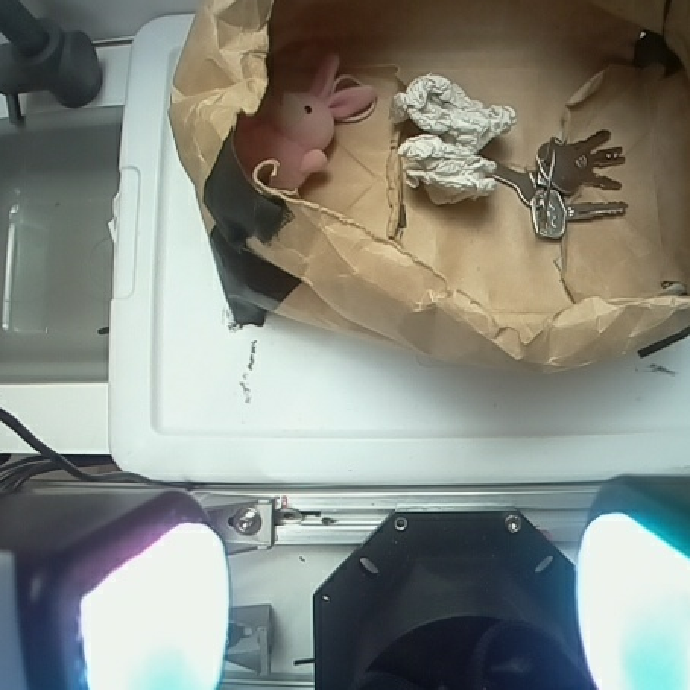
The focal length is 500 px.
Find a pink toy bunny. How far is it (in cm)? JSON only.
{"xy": [291, 132], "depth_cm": 27.0}
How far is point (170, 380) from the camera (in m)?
0.293
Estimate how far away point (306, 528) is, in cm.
28.5
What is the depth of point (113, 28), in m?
0.322
